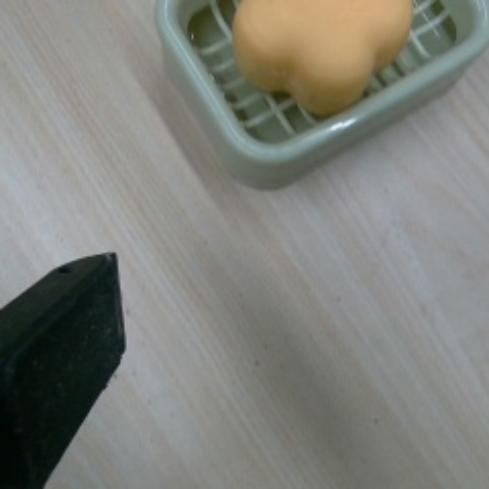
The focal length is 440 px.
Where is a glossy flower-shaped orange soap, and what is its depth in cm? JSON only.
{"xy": [314, 45], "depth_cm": 14.7}
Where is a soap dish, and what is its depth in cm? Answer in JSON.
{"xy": [259, 119], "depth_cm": 17.8}
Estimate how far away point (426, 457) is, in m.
0.185
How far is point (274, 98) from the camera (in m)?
0.178
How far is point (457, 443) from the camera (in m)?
0.186
